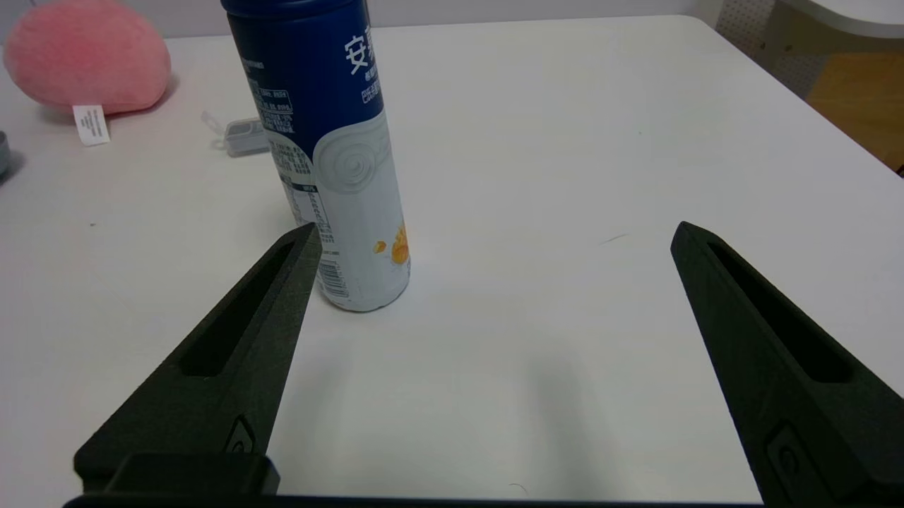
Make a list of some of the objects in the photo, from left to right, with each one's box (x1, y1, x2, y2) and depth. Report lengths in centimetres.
1. pink plush toy: [3, 0, 171, 114], 37.5 cm
2. blue and white can: [222, 0, 410, 311], 14.8 cm

